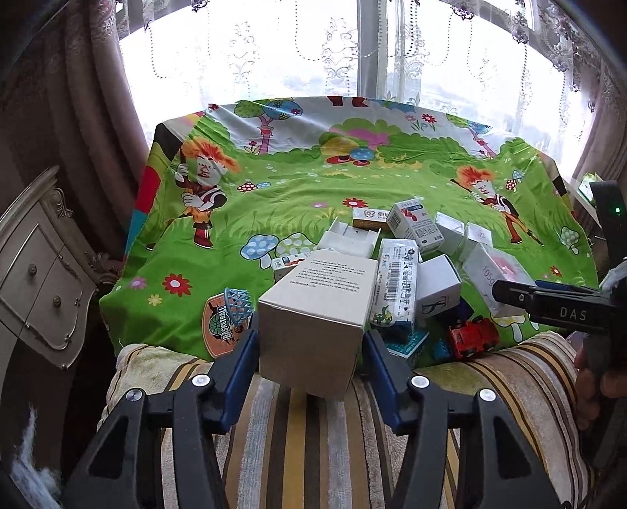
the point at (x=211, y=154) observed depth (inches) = 15.3
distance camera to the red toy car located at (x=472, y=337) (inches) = 7.2
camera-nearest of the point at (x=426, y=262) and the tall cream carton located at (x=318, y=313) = tall cream carton located at (x=318, y=313)
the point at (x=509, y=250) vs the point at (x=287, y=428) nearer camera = point at (x=287, y=428)
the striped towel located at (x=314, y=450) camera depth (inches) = 4.0
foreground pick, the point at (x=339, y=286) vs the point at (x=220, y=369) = point at (x=220, y=369)
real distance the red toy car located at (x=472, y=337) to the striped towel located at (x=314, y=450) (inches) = 6.8
